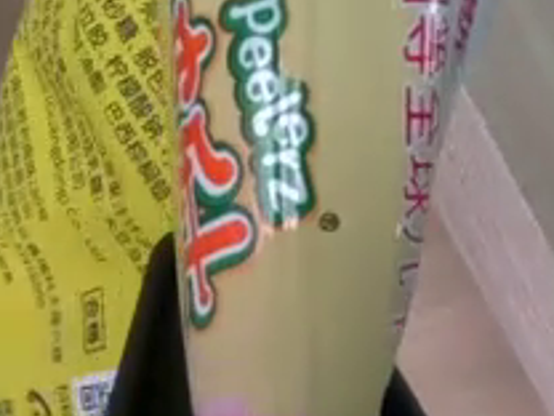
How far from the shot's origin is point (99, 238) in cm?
10.9

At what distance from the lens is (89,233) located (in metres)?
0.11

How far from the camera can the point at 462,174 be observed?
26.4 cm

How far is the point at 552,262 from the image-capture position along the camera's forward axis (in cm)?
26.1

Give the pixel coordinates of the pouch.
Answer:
(227, 228)
